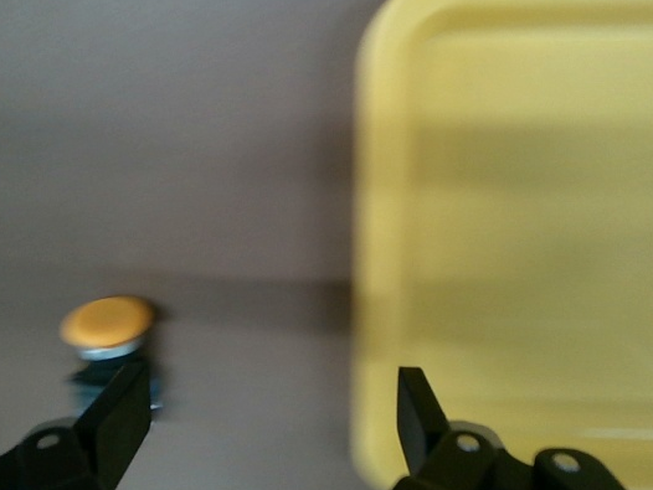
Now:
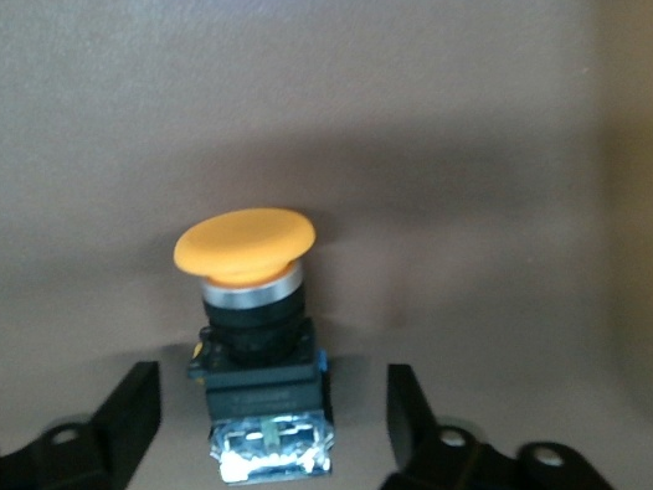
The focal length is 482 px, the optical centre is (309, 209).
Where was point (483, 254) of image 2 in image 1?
[252, 343]
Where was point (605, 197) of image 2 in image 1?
[322, 327]
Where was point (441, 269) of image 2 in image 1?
[228, 346]
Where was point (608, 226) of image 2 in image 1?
[323, 343]
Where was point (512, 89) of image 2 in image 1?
[273, 261]
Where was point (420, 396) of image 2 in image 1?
on the gripper
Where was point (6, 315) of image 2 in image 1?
out of view
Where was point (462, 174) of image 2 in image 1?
[243, 298]
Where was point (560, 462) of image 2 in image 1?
on the gripper
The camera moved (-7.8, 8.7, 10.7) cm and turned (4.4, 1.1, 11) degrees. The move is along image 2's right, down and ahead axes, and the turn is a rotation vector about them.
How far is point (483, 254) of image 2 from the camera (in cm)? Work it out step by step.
Same point in image 1: (252, 343)
Lens distortion: small
Corrected for the turn = (252, 343) rotated by (-4.4, -1.1, -11) degrees = (272, 394)
Disparity in x = 272 - 483 = -211 px
Pixels from centre = 272 - 309 = -37 px
Depth = (focal length * move right - pixels from centre * move ahead) / disparity = (482 * (-7.8) - (-37) * 10.7) / (-211) = (-3759.6 - (-395.9)) / (-211) = -3363.7 / (-211) = 15.9 cm
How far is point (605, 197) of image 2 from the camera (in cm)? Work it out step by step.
Same point in image 1: (322, 327)
Lens distortion: small
Corrected for the turn = (322, 327) rotated by (-4.4, -1.1, -11) degrees = (339, 363)
Disparity in x = 339 - 605 = -266 px
Pixels from centre = 339 - 309 = 30 px
Depth = (focal length * move right - pixels from centre * move ahead) / disparity = (482 * (-7.8) - 30 * 10.7) / (-266) = (-3759.6 - 321) / (-266) = -4080.6 / (-266) = 15.3 cm
